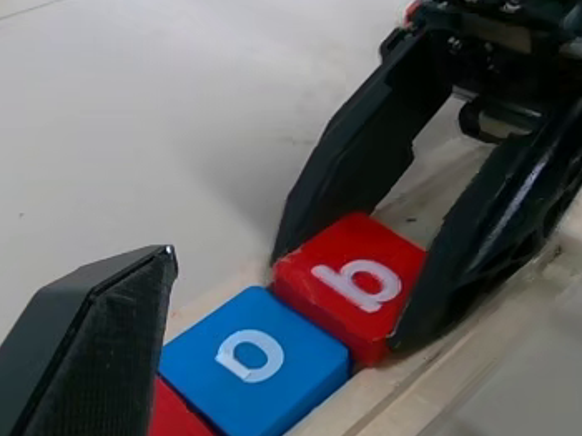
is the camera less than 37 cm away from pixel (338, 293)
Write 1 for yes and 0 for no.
1
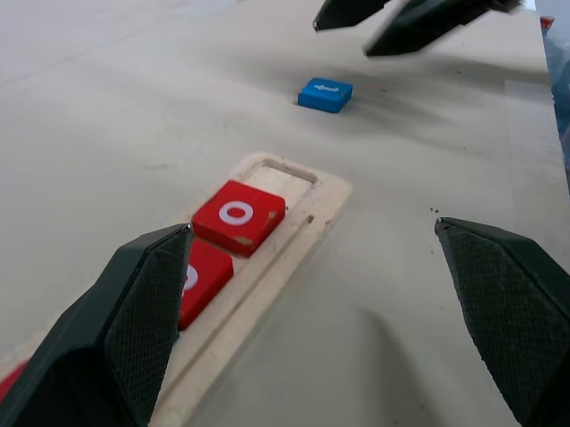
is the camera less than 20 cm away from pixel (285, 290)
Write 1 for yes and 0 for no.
1
